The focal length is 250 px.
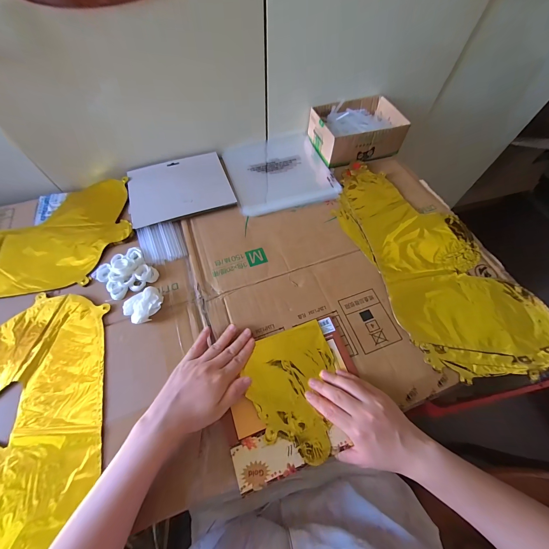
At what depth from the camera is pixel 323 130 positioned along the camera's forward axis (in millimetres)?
530

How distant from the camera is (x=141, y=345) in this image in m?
0.36

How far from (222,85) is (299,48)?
7.95 inches

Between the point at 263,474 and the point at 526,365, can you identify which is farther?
the point at 526,365

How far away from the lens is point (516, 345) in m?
0.38

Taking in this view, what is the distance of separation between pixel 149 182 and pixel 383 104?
22.28 inches

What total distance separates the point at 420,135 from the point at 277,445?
56.03 inches

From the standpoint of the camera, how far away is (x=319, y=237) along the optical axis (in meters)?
0.47

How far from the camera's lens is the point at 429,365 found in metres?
0.36

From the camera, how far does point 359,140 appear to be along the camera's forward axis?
1.729 ft

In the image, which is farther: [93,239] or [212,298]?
[93,239]

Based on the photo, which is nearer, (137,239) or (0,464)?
(0,464)

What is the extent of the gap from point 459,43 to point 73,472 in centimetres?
102.7

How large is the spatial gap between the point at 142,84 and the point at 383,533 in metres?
0.90

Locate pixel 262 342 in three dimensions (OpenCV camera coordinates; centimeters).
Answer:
(-1.8, 10.1, 37.0)

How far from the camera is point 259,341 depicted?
37.1cm

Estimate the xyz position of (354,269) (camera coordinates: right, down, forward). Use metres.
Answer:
(0.141, -0.009, 0.438)

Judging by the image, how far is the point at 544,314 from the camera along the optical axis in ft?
1.32

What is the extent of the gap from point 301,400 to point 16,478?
34.8 cm

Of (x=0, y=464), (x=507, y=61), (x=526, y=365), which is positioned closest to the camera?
(x=0, y=464)

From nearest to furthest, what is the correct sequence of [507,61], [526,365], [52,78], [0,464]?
[0,464], [526,365], [52,78], [507,61]

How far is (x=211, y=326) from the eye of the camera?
0.38 meters

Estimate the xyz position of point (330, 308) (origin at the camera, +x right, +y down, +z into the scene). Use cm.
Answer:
(9.0, 5.5, 40.1)
